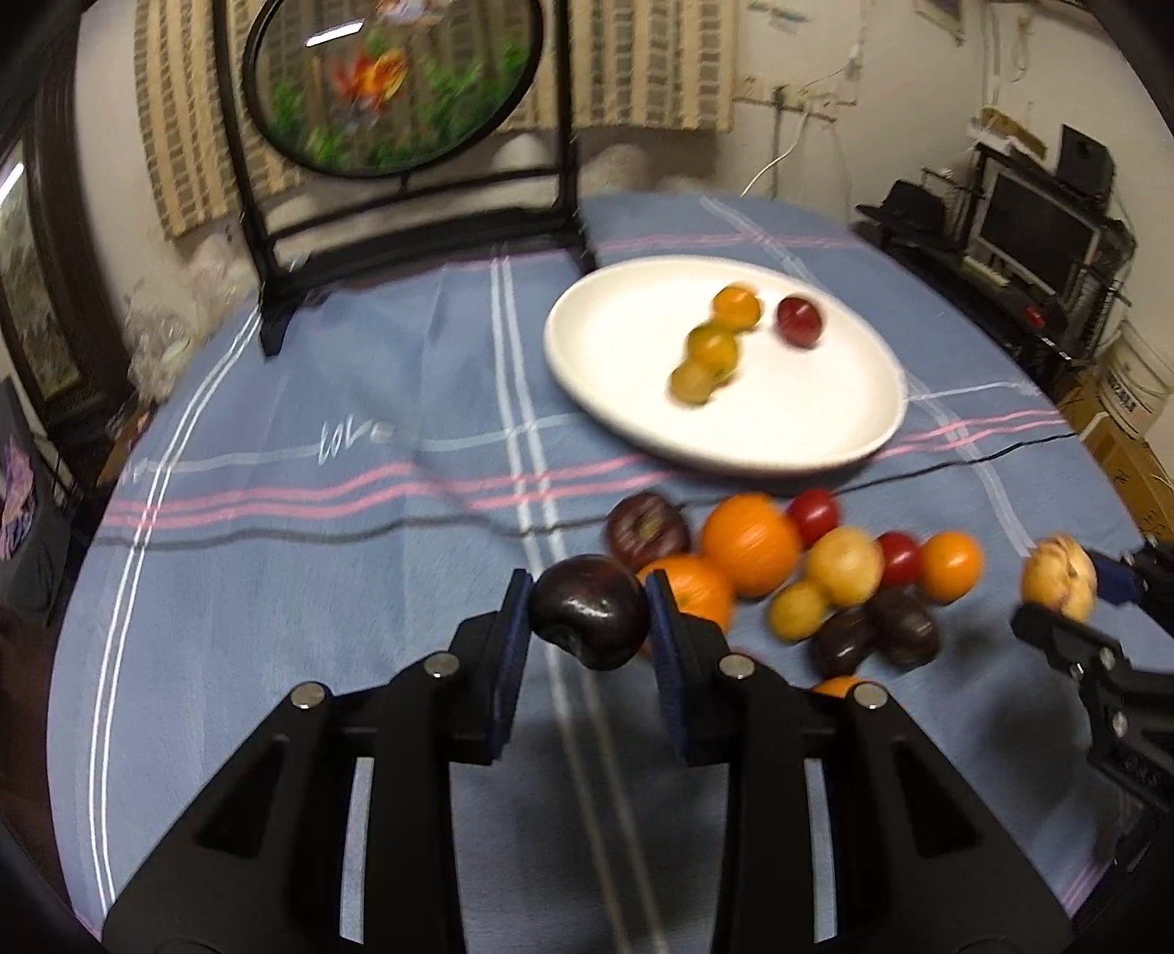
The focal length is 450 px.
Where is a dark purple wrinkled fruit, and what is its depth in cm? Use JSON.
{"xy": [588, 607], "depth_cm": 10.1}
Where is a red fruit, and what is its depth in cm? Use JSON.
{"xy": [813, 511], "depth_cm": 20.2}
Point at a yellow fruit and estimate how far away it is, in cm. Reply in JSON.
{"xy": [845, 561], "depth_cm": 17.3}
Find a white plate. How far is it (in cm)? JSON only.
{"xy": [797, 409], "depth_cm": 27.9}
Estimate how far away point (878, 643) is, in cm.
15.5
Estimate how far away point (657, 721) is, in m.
0.160
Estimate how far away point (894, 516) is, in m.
0.219
